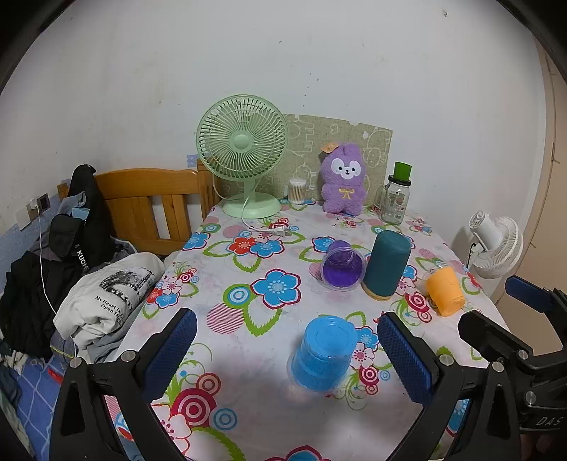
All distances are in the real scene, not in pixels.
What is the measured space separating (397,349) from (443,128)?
85.2cm

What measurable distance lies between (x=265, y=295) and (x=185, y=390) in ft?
0.64

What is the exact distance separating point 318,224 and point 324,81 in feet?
1.48

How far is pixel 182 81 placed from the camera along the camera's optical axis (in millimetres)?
505

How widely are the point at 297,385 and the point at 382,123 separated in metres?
0.74

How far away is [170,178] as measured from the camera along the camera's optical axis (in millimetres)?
655

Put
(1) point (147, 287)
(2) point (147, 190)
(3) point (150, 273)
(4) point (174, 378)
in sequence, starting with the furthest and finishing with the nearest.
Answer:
1. (2) point (147, 190)
2. (3) point (150, 273)
3. (1) point (147, 287)
4. (4) point (174, 378)

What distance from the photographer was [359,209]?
63.5cm

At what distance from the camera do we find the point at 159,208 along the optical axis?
2.441 ft

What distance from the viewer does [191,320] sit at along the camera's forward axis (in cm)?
10.1

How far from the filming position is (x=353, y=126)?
596 mm

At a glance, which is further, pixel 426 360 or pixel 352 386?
pixel 352 386

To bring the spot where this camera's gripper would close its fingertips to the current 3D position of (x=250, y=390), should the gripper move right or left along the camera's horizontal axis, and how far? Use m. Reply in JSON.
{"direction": "left", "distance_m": 0.040}

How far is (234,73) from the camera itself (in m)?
0.51

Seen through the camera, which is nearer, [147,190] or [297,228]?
[297,228]

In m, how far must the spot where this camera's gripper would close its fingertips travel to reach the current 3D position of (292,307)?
0.21

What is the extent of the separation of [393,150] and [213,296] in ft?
2.29

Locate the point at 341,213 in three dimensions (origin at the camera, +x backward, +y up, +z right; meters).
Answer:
(-0.648, 0.102, 0.170)

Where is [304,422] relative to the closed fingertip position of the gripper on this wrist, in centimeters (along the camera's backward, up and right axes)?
(-4.9, -15.6, 2.1)

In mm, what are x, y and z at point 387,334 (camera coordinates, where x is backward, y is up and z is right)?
(-95, -44, 52)

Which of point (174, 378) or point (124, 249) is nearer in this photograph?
point (174, 378)

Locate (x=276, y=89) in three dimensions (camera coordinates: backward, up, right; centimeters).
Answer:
(-53.9, 48.2, -2.8)

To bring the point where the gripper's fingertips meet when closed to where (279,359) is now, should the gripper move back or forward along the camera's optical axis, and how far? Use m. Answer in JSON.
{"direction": "forward", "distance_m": 0.123}

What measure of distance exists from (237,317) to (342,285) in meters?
0.18

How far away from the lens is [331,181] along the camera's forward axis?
0.62 meters

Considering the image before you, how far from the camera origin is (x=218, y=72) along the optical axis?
500mm

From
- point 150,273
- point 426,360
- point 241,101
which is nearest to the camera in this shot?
point 426,360
